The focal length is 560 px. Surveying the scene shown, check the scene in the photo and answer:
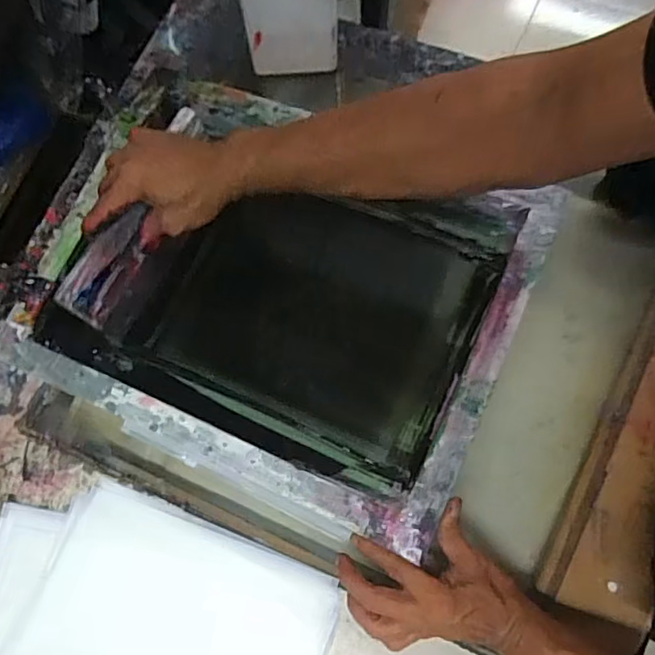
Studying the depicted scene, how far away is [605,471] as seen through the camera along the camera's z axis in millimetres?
510

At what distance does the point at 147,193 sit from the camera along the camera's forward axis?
468 mm

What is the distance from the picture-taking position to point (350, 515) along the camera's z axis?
1.459ft

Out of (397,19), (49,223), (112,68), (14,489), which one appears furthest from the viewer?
(397,19)

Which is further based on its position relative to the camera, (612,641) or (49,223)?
(49,223)

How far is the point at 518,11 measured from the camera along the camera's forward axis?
1.947 meters

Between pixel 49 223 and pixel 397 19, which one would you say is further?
pixel 397 19

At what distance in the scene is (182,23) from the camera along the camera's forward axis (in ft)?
2.273

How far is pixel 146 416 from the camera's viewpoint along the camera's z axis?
1.616 feet

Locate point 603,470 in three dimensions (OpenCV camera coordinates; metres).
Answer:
(0.253, 0.134, 0.510)

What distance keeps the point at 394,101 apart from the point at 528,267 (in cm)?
19.1

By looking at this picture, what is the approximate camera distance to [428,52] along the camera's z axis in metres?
0.675

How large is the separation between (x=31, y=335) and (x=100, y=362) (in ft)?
0.223

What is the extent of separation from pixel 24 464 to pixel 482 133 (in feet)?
1.650

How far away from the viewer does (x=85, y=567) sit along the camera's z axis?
497 millimetres

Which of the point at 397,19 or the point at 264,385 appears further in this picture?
the point at 397,19

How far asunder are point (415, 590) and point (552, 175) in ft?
1.053

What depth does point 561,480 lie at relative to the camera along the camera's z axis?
1.794 ft

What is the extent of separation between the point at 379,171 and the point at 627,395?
1.053ft

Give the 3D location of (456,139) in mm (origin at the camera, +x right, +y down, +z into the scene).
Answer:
(88, -127, 414)

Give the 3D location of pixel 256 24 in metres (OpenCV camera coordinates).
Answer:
(-0.073, -0.300, 0.611)

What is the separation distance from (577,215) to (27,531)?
24.93 inches

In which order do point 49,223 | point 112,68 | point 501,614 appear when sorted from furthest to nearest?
point 112,68
point 49,223
point 501,614
